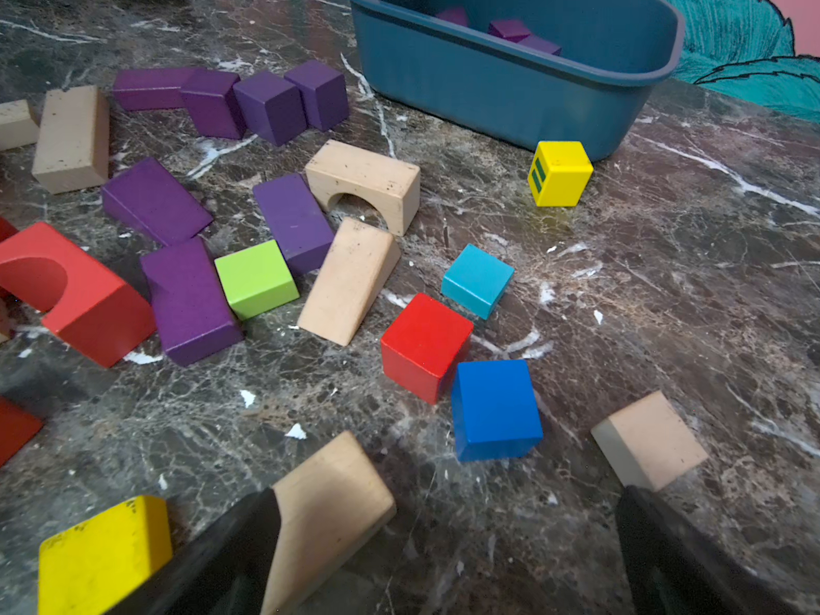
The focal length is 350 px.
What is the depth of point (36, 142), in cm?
23.3
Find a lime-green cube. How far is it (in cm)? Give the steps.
Pixel: (255, 276)
Opposite edges: (243, 249), (268, 310)
Apparent size = √((268 - 243)² + (310 - 249)²) = 66 px
Physical size ≈ 3.3 cm
Distance = focal length × physical size / apparent size = 350 × 3.3 / 66 = 17.5 cm
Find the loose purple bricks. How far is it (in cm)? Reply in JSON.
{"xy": [187, 297], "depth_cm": 16.5}
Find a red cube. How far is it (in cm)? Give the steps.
Pixel: (423, 343)
Opposite edges: (401, 386), (449, 308)
Apparent size = √((449 - 401)² + (386 - 308)²) = 92 px
Physical size ≈ 4.0 cm
Distance = focal length × physical size / apparent size = 350 × 4.0 / 92 = 15.2 cm
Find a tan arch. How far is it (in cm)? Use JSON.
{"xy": [363, 179], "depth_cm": 19.7}
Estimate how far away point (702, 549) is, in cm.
7.1
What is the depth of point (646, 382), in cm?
17.8
